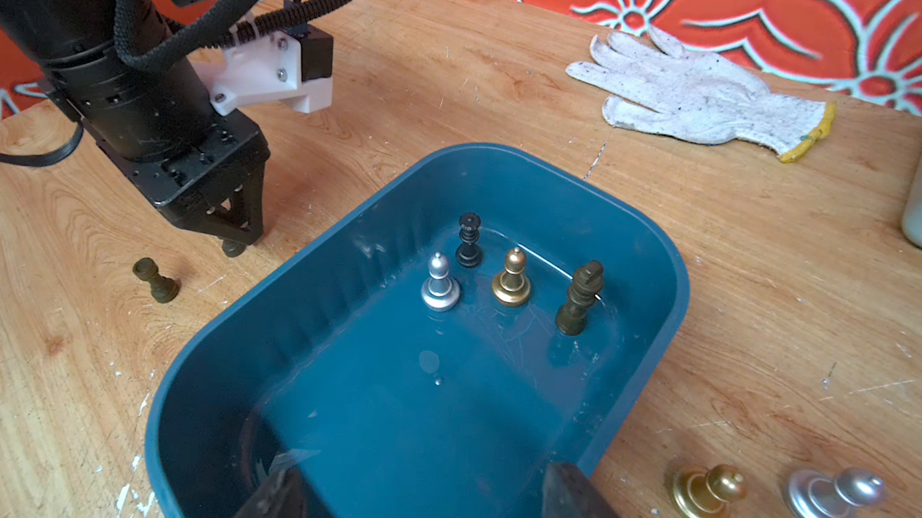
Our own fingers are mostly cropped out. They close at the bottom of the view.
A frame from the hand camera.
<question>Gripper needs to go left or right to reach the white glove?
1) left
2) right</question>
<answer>2</answer>
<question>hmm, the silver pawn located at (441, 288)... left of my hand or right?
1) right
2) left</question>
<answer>1</answer>
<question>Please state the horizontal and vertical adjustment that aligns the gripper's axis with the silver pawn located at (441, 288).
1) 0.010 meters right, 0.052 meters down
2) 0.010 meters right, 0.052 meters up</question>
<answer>1</answer>
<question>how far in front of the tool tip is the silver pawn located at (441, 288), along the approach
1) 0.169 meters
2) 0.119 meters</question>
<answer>1</answer>
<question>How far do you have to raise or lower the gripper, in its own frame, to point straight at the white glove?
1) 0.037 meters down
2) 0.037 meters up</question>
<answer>2</answer>
